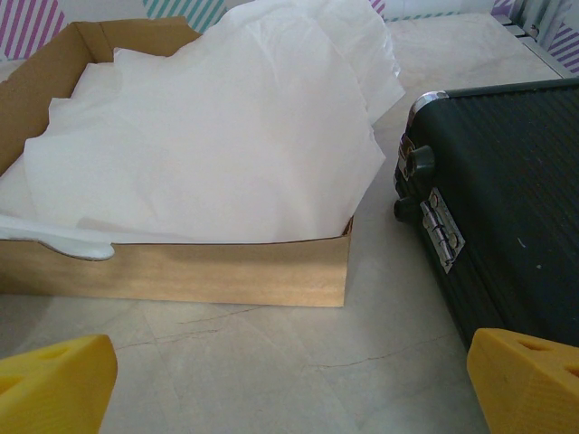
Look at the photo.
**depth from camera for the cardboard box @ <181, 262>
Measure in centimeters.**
Looks like 14.3 centimeters.

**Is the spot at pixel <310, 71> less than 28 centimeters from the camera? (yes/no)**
yes

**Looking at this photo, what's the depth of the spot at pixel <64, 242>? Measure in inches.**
5.5 inches or so.

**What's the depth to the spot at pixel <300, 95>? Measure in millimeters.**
It's roughly 198 millimeters from the lens.

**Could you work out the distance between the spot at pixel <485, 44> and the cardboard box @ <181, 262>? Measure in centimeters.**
I get 35.3 centimeters.

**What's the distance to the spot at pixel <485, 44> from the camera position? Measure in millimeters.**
About 335 millimeters.

